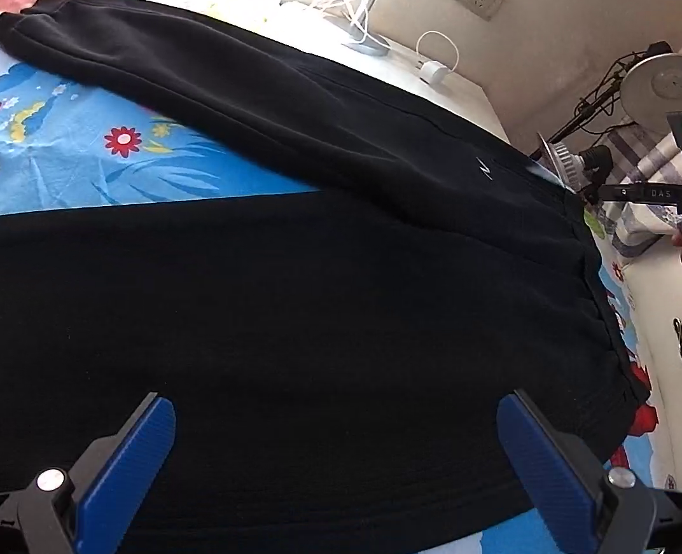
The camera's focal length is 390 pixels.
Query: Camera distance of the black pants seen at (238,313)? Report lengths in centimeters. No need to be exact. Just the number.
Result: 23
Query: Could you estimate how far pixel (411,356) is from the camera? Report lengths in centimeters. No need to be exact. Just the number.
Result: 26
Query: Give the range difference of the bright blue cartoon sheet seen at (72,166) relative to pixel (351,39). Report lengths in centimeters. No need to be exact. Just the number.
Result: -42
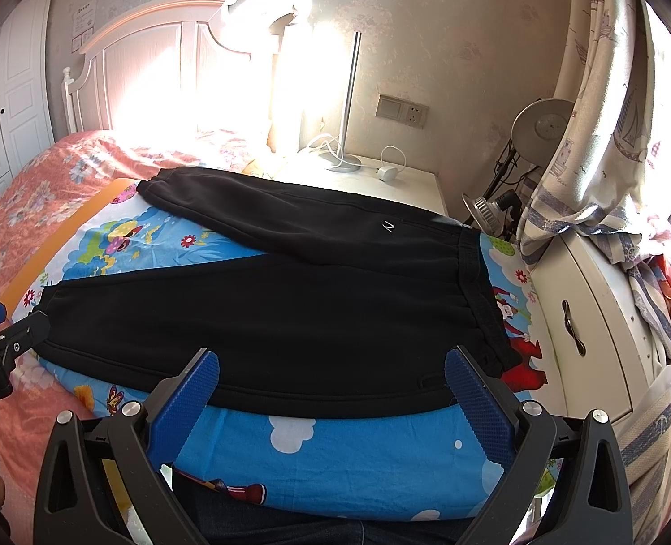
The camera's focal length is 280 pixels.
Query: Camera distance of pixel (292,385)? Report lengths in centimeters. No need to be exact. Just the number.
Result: 30
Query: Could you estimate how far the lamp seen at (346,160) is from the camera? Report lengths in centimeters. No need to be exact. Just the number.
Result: 86
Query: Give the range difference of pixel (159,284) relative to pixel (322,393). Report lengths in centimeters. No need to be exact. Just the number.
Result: 8
